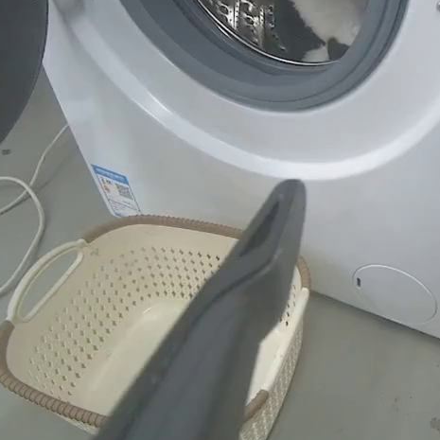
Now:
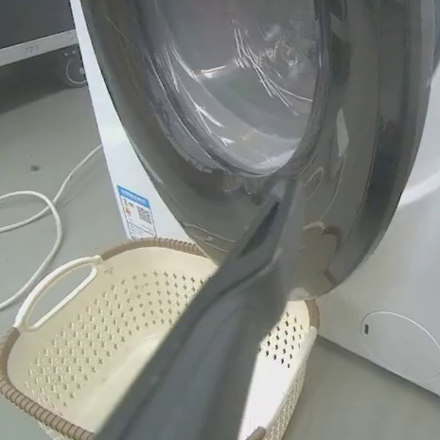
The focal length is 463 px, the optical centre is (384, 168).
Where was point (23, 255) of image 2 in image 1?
[7, 242]
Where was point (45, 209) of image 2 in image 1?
[23, 194]
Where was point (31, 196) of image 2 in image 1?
[7, 181]
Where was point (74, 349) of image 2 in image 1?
[73, 332]
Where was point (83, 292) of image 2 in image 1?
[73, 277]
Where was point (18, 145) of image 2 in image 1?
out of view
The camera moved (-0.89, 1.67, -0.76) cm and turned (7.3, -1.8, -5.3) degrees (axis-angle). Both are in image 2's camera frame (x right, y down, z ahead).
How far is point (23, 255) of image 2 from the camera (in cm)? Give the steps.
Same point in image 1: (7, 242)
Lens distortion: too large to triangulate
Depth ≈ 75.5 cm
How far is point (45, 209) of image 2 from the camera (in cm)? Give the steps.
Same point in image 1: (23, 194)
Lens distortion: too large to triangulate
Depth ≈ 84.9 cm
